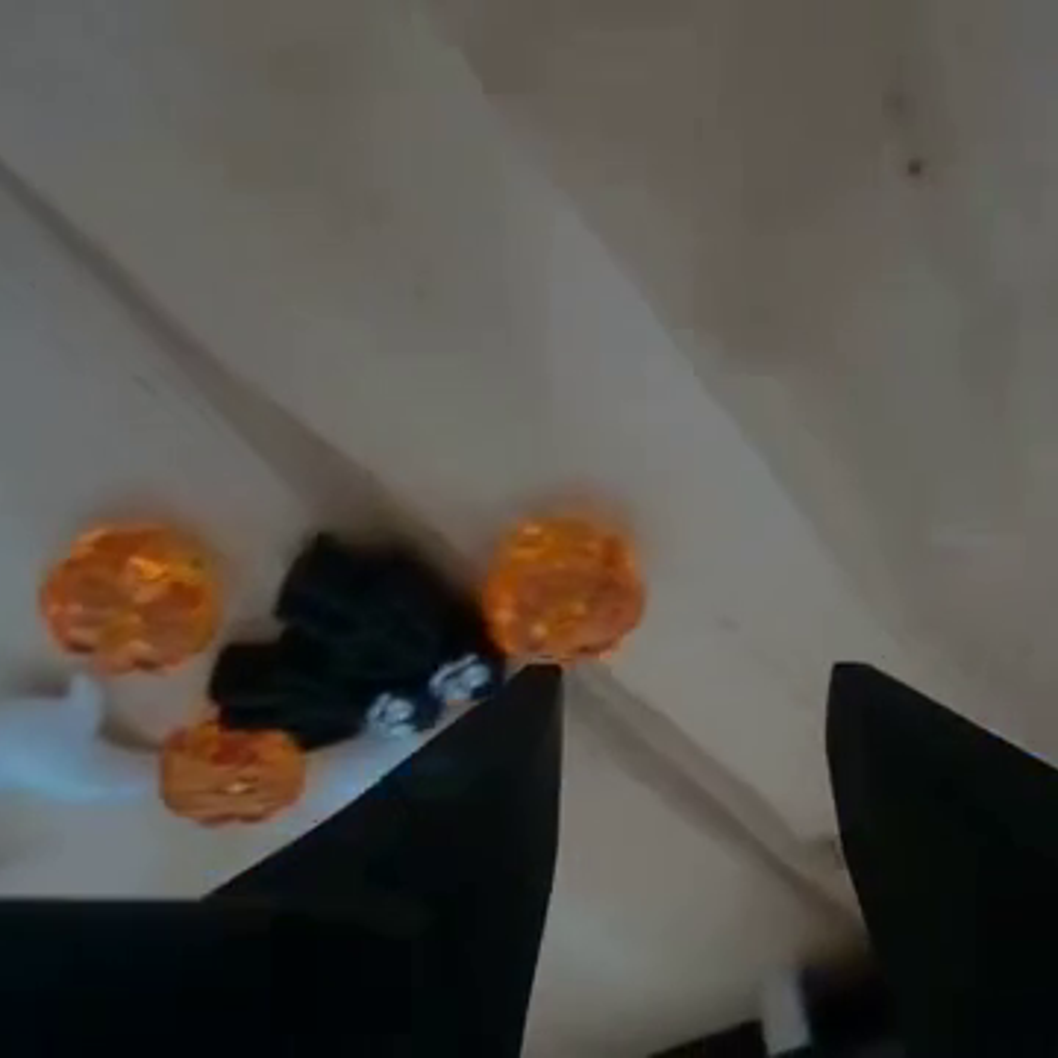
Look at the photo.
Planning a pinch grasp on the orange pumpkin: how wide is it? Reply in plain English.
The real-world width of the orange pumpkin is close to 2.3 centimeters.
